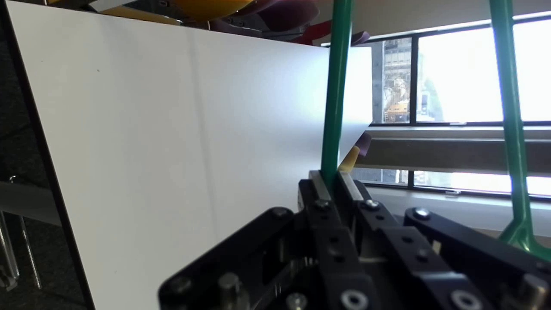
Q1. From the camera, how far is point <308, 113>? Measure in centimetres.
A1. 139.0 cm

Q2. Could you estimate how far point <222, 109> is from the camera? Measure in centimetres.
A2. 80.8 cm

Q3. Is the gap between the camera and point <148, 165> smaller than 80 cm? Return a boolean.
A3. true

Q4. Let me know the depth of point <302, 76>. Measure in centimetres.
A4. 131.6 cm

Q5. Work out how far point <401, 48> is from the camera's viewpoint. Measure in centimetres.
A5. 328.6 cm

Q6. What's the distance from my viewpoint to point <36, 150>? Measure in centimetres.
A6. 106.0 cm

